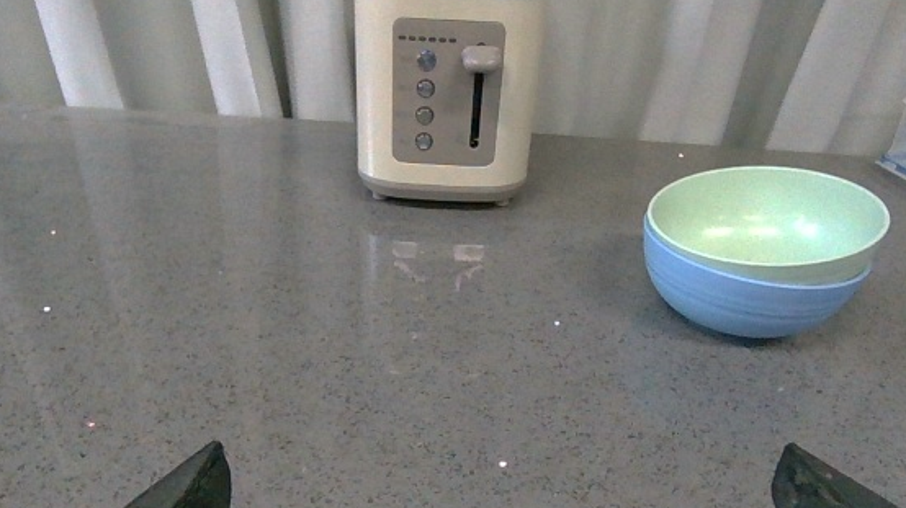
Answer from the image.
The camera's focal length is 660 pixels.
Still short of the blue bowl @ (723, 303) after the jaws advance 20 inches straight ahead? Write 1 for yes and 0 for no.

0

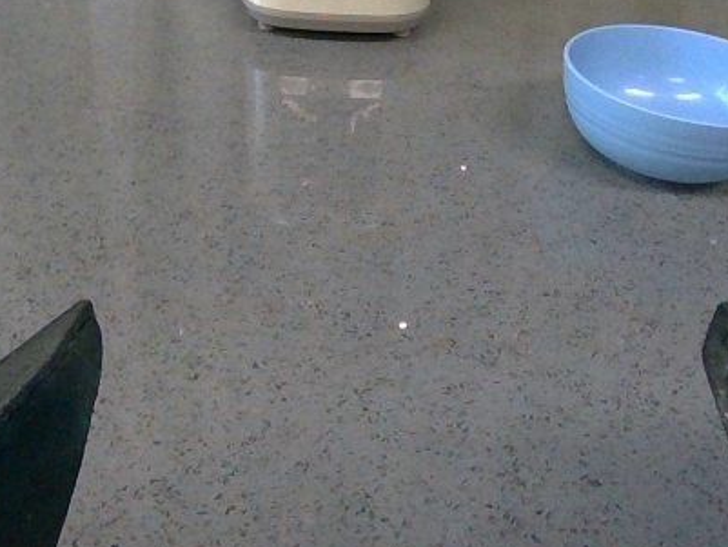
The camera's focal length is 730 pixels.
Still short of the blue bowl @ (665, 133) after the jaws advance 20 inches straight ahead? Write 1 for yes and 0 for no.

0

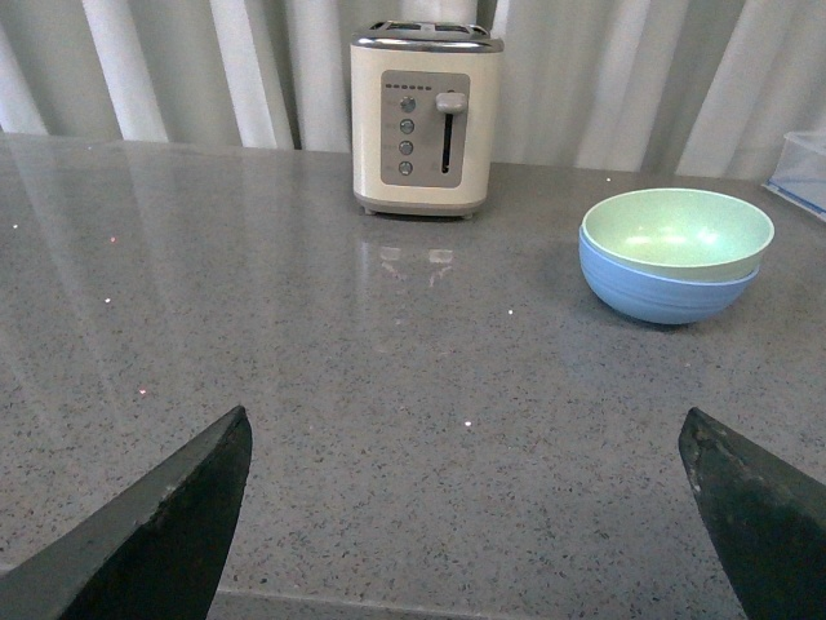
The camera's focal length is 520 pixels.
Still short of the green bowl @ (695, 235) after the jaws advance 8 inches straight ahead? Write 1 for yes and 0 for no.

1

